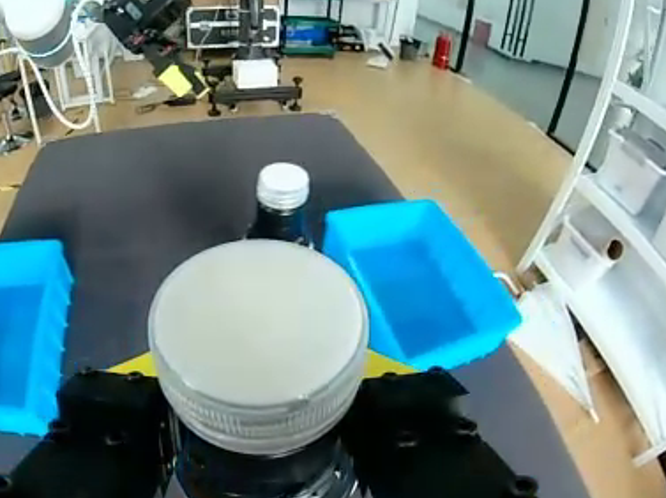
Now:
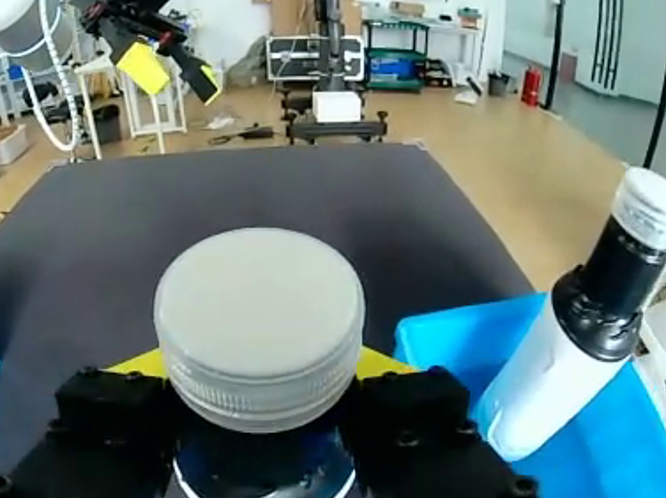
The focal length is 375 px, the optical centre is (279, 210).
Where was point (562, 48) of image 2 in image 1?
[475, 17]
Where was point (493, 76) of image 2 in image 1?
[405, 42]
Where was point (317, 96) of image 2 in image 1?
[236, 64]
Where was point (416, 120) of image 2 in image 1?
[329, 85]
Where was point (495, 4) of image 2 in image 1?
out of view
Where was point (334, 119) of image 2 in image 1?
[253, 85]
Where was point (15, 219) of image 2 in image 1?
[33, 187]
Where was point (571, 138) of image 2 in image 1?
[481, 100]
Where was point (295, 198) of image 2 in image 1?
[249, 157]
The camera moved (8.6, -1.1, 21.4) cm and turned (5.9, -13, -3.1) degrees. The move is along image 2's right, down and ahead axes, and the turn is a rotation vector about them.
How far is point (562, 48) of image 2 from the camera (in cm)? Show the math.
In image 1: (475, 17)
Lens distortion: too large to triangulate
Depth by eye ≈ 285.5 cm
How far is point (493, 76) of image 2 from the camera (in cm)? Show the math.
In image 1: (405, 42)
Lens distortion: too large to triangulate
Depth by eye ≈ 358.5 cm
